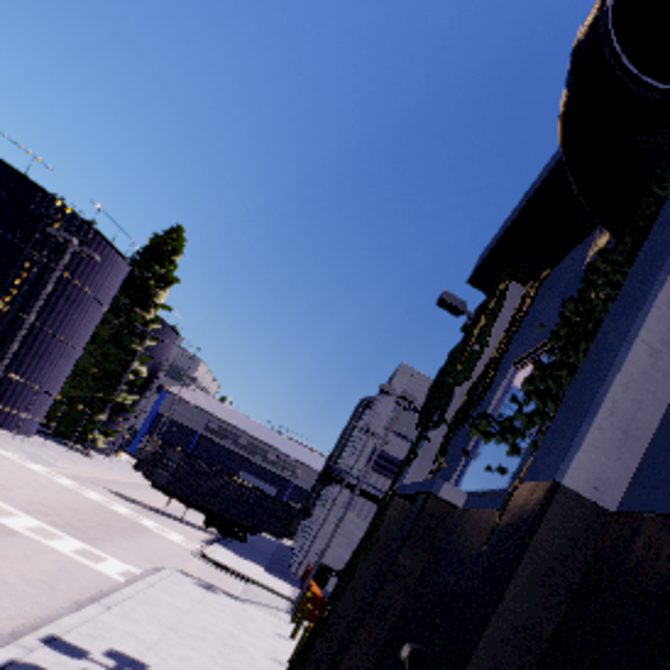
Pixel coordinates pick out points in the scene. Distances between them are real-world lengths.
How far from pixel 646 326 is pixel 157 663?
39.9 feet

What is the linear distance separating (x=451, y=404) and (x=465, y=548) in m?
6.64

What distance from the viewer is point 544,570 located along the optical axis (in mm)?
5245

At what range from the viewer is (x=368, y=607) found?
35.7ft

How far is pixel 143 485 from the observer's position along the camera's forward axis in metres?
59.5

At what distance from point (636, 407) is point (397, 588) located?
6390 millimetres

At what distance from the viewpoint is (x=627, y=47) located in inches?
264

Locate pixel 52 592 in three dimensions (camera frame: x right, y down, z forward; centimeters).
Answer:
(-607, 568, 1711)

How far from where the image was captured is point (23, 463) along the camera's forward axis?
122 feet

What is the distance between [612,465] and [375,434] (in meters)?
41.5

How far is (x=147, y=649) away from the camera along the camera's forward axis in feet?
49.5

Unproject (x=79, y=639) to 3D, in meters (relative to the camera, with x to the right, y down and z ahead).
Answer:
(-4.50, 5.43, 13.71)

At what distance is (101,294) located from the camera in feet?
165

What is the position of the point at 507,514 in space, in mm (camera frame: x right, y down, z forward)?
(1413, 1468, 6127)

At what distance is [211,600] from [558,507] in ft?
67.4

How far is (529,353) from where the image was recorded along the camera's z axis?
40.2 feet

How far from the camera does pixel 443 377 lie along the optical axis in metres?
15.7
